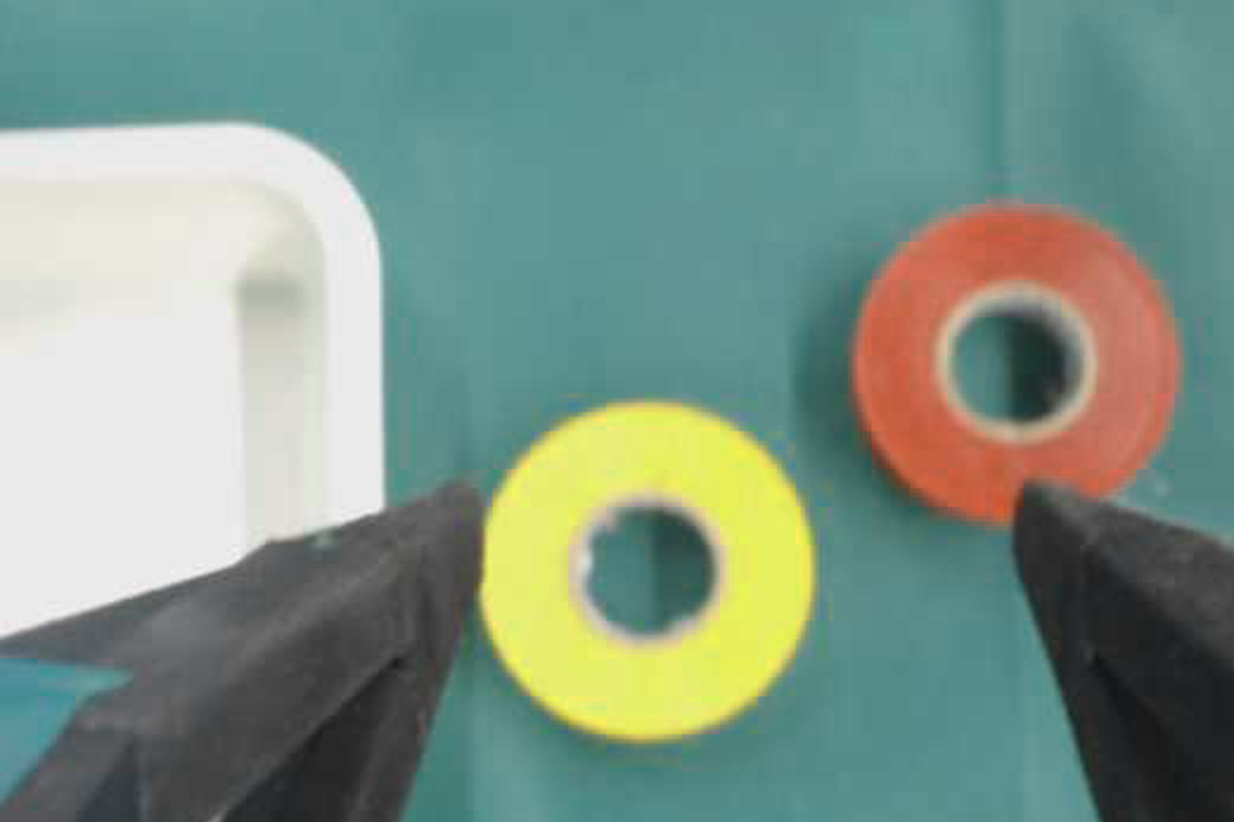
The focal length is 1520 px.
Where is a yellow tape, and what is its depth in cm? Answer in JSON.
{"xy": [633, 688], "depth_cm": 34.8}
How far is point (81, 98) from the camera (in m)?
0.382
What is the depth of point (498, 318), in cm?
37.7
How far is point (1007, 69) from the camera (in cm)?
38.6
